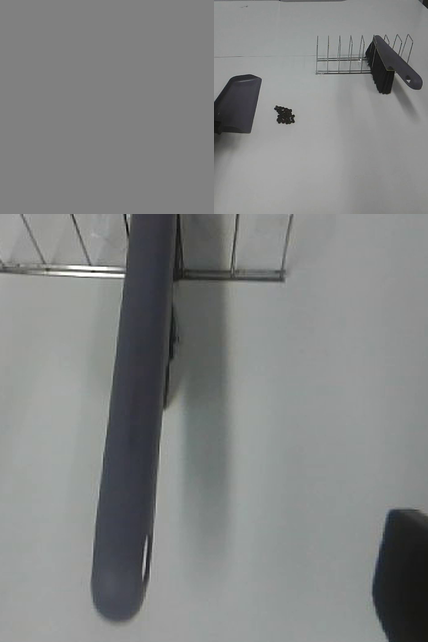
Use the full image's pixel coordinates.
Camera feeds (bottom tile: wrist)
Are the gripper and the black-bristled brush near (136,403) aligned to within 2cm? -> no
How far past the fingertips, in the pointing direction, is the black-bristled brush near (136,403)? -> roughly 16.8cm
